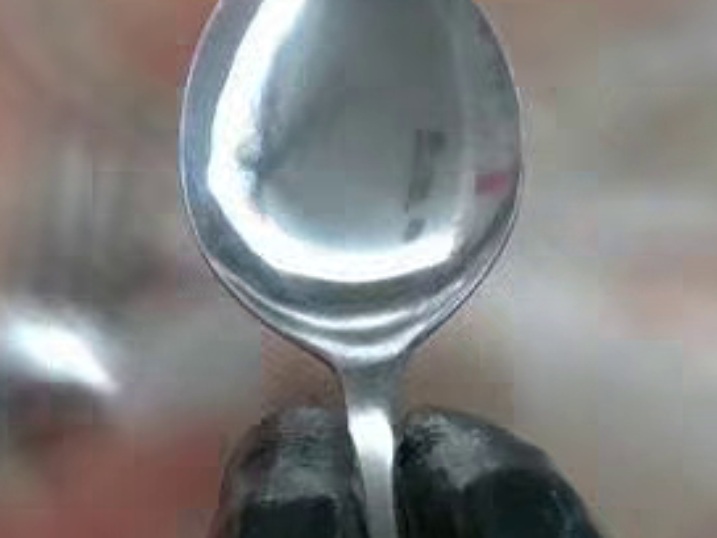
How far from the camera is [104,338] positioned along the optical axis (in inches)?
5.85

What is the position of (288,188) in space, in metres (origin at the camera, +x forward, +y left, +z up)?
(0.120, 0.008, 0.009)

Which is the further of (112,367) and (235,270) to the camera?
(112,367)

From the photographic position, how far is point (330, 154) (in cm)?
12.1

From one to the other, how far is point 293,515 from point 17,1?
183 mm

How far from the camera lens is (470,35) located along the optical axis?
4.95 inches

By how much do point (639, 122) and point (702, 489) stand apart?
0.221ft

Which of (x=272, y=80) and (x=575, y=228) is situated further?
(x=575, y=228)

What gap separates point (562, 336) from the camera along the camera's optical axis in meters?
0.132

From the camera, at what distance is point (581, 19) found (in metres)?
0.189

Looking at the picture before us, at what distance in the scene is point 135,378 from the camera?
142mm

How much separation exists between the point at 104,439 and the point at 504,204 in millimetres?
59

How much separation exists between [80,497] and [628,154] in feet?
0.300

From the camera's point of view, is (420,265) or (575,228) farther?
(575,228)

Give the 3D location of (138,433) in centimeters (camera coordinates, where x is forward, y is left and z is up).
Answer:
(13.6, 2.9, -2.1)

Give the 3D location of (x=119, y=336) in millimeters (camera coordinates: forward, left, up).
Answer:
(148, 34, -10)

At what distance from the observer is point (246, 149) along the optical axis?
0.122 metres

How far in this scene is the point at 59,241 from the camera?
166 mm

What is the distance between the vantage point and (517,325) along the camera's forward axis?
13.5 centimetres

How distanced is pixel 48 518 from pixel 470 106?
0.233ft

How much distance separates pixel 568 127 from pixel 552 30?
1.11 inches
